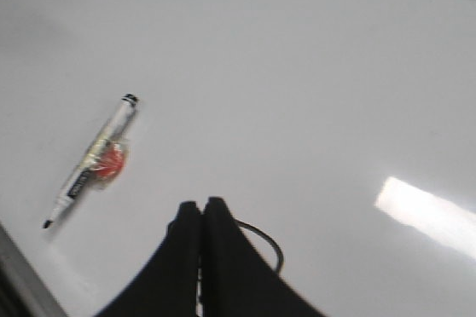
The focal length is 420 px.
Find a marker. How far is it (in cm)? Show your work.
Location: (101, 162)
Opposite edges: (82, 157), (110, 176)
Apparent size = sqrt((110 - 82)**2 + (176 - 157)**2) = 34 px
Physical size ~ 2.9 cm
Distance = focal length * physical size / apparent size = 420 * 2.9 / 34 = 35.8 cm
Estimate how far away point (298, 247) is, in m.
0.30
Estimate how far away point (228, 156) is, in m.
0.36
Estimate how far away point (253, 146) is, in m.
0.35
